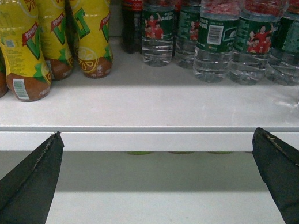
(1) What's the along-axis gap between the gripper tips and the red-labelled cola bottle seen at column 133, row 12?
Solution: 42.5 centimeters along the approach axis.
